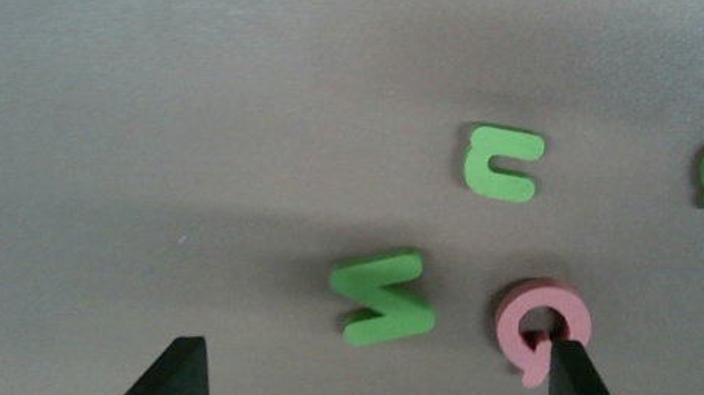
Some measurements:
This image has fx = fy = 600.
If a bug swapped left and right in a detector, which object would it wrongly call the right one, the pink letter at pixel x=542, y=324 or the green letter at pixel x=385, y=300?
The green letter.

Measuring how far the green letter at pixel x=385, y=300 is from the pink letter at pixel x=542, y=324, with the tape's end hooked on the pink letter at pixel x=542, y=324, which way does the tape run across the photo: left or right?
Left.

